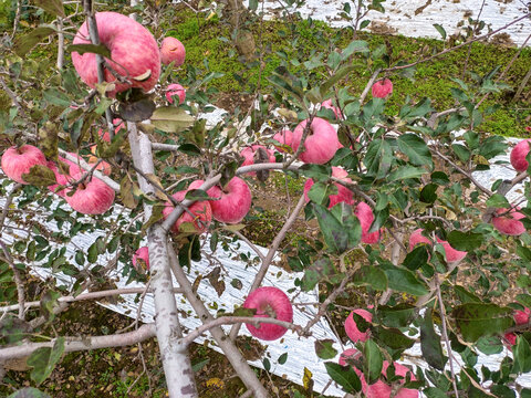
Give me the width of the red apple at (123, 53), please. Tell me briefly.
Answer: Probably around 83 millimetres.
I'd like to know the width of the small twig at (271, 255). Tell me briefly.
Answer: Close to 11 millimetres.
